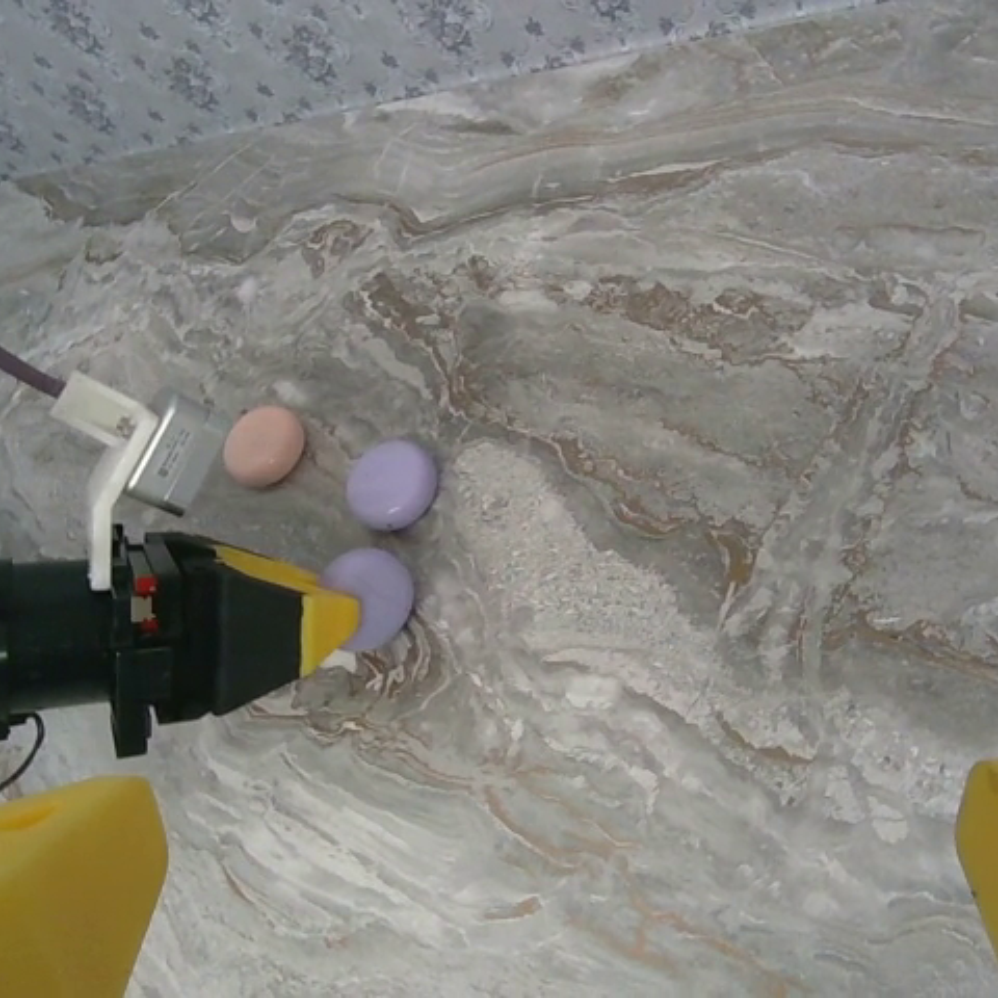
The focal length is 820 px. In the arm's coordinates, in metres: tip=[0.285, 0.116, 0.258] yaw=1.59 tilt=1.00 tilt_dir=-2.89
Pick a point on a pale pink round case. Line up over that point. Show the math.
Pale pink round case: pixel (265, 445)
Where the gripper would land: (788, 909)
Gap right in the image ≈ -0.249 m
Gap up in the image ≈ 0.242 m
Image right, in the arm's axes = (cos(yaw), sin(yaw)) = (cos(1.59), sin(1.59)) = (-0.019, 1.000)
Image up, in the arm's axes = (-sin(yaw), cos(yaw)) = (-1.000, -0.019)
Move = gap right * image right + gap up * image up = -0.249 * (-0.019, 1.000) + 0.242 * (-1.000, -0.019) = (-0.237, -0.254) m
Target = tip + move = (0.285, 0.116) + (-0.237, -0.254) = (0.048, -0.138) m
Distance to move = sqrt((-0.237)^2 + (-0.254)^2) = 0.347 m
Lined up before the move (within 0.02 m)? 0.347 >= 0.02, so no
